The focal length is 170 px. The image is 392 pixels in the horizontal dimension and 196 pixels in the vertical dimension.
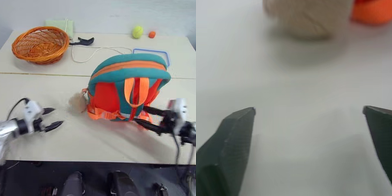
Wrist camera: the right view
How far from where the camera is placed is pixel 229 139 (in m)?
0.06

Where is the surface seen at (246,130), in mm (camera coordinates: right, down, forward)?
(-24, 16, 85)

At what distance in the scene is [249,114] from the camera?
93 mm

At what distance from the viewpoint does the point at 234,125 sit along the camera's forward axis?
0.232 ft

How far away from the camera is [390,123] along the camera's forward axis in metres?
0.08

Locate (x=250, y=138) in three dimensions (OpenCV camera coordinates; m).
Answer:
(-0.024, 0.022, 0.092)

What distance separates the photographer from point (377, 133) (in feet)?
0.29

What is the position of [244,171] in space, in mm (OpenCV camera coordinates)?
(-22, 33, 76)

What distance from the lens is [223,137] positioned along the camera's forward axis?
0.06 m

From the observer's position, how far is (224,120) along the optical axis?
7.4 cm

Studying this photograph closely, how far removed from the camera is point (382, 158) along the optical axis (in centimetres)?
8.2

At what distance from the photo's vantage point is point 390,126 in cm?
7.7
